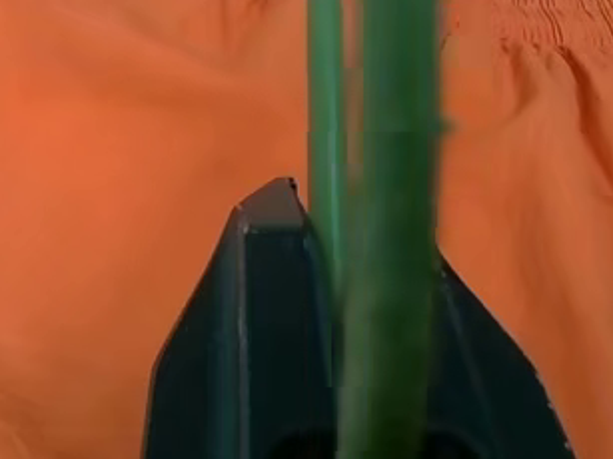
Find the depth of the point at column 56, row 34. (Unit: inches) No need to be exact. Leave out the unit.

9

Which sits closer to the camera, the point at column 476, row 388 or the point at column 106, row 164, in this frame?

point at column 476, row 388

I'd like to know the distance between the point at column 56, row 34 and the point at column 106, row 164. (Unit: inches) No need to be exact. Leave out the unit.

2

Which object lies further away from the lens, the point at column 426, row 142 or the point at column 108, row 102?

point at column 108, row 102

What is the depth value of the point at column 244, row 252 in inches? No need to be exact. Leave out the unit.

3

